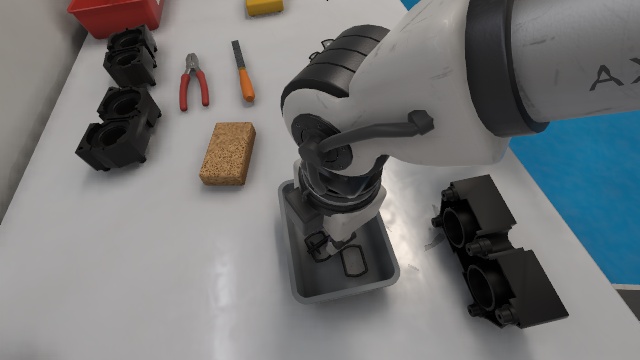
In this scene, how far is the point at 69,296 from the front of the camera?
0.379 meters

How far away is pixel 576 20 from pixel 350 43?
0.318ft

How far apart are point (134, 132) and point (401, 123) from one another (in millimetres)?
482

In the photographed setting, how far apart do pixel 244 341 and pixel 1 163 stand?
1.659 feet

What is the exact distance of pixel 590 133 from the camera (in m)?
1.419

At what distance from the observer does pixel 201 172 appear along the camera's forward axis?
44.0 centimetres

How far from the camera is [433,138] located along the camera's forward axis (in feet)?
0.400

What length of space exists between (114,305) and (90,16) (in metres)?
0.667

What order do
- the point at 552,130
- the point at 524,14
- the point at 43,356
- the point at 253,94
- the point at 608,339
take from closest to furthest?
the point at 524,14, the point at 608,339, the point at 43,356, the point at 253,94, the point at 552,130

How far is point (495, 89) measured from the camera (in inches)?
3.79

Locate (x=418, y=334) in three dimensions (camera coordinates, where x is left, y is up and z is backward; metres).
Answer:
(-0.108, -0.170, -0.329)

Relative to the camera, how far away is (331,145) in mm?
142

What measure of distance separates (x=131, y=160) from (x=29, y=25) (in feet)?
1.362

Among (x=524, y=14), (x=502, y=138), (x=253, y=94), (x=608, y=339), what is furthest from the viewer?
(x=253, y=94)

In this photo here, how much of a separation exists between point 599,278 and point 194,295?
1.581 ft

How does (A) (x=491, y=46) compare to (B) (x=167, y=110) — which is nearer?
(A) (x=491, y=46)

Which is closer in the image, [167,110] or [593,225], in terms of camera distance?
[167,110]

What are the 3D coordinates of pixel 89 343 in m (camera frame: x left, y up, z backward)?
(0.267, -0.189, -0.347)

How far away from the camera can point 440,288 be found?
354 millimetres

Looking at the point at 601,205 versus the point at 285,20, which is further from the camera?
the point at 601,205

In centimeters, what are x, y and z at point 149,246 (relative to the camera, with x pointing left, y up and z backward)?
(23.4, -9.1, -41.1)

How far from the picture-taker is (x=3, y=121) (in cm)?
50.6

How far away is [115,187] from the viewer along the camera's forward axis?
47.2 cm
